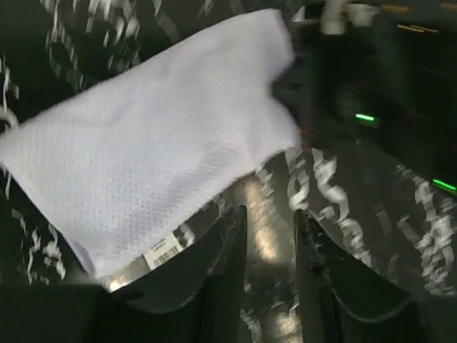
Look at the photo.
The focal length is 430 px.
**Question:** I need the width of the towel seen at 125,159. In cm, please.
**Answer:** Approximately 12.2 centimetres.

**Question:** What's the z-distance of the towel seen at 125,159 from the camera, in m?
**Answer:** Approximately 0.323 metres.

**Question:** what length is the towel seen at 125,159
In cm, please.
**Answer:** Approximately 19.9 centimetres.

